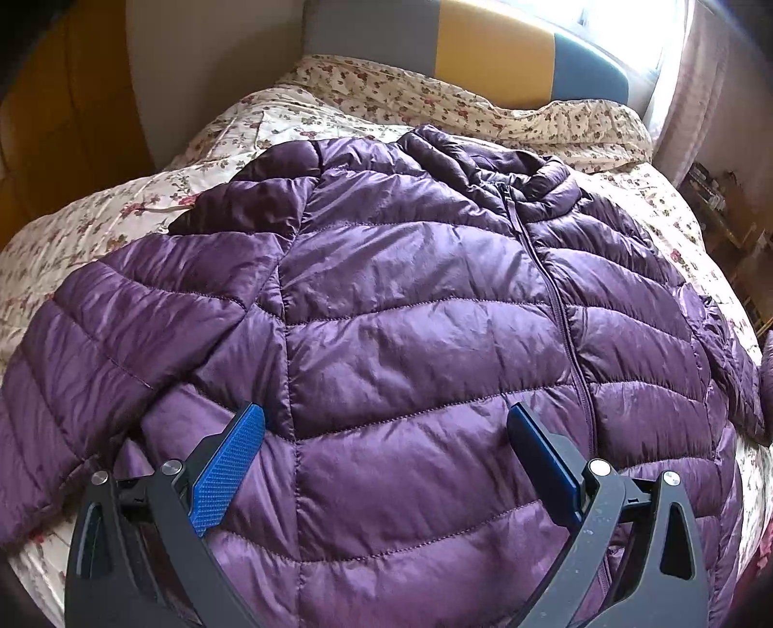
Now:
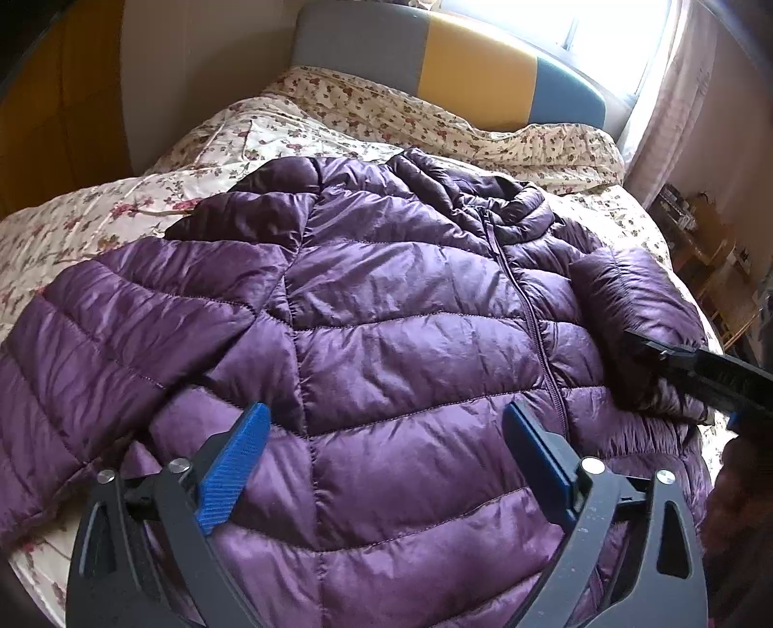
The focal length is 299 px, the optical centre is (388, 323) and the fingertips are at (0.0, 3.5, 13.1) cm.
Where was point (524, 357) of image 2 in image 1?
[547, 348]
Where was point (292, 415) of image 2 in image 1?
[279, 417]
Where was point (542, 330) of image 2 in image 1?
[569, 316]
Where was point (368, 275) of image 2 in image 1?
[370, 259]
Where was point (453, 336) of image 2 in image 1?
[465, 325]
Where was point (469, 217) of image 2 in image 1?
[488, 193]
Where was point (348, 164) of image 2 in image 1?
[351, 144]
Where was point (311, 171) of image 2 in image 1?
[312, 154]
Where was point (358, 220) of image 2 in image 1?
[362, 201]
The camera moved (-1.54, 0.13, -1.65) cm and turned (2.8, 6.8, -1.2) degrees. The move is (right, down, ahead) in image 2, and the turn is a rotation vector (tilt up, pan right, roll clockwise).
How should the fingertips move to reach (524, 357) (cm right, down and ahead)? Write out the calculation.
Same point in image 1: (547, 348)
Lens distortion: too large to triangulate
Depth by eye ≈ 16.7 cm
Right of the camera ≈ 8.2 cm
Down from the camera ≈ 2.1 cm
From the fingertips = (right, down, depth) − fingertips = (8.2, 2.1, 16.7) − (0.0, 3.5, 13.1) = (8.2, -1.4, 3.6) cm
If I closed now, would that point be between the fingertips? no
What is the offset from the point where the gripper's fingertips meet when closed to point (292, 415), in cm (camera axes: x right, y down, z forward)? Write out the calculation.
Same point in image 1: (279, 417)
Lens distortion: small
Corrected for the turn = (279, 417) rotated by (-2.8, -6.8, 1.2) degrees = (232, 436)
Disparity in x = 232 − 292 = -60 px
Pixels from centre = 232 − 388 = -156 px
Depth = (focal length × move right − pixels from centre × move ahead) ÷ disparity = (299 × (-1.54) − (-156) × (-1.65)) ÷ (-60) = (-460.46 − 257.4) ÷ (-60) = -717.86 ÷ (-60) = 12.0 cm
Right of the camera ≈ -4.1 cm
Down from the camera ≈ 3.9 cm
From the fingertips = (right, down, depth) − fingertips = (-4.1, 3.9, 12.0) − (0.0, 3.5, 13.1) = (-4.1, 0.4, -1.1) cm
If I closed now, would that point be between the fingertips? maybe
